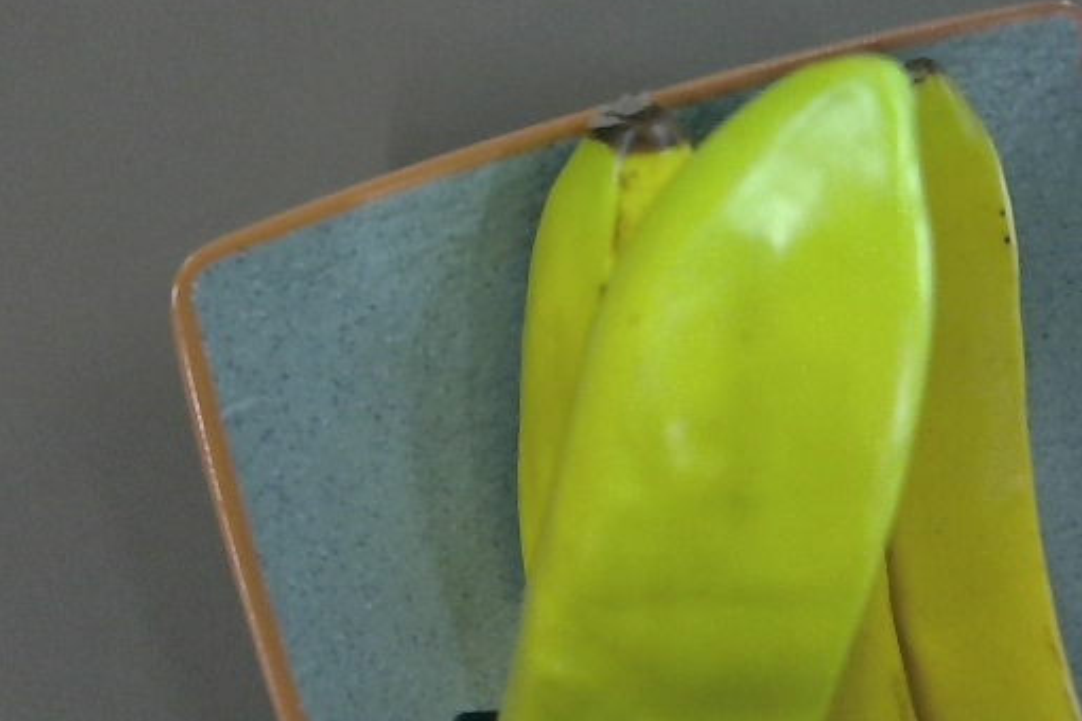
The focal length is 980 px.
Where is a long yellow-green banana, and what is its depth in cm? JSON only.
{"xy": [707, 552], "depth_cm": 12.2}
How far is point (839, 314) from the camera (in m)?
0.127
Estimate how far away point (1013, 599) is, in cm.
20.4
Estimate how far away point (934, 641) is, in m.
0.207
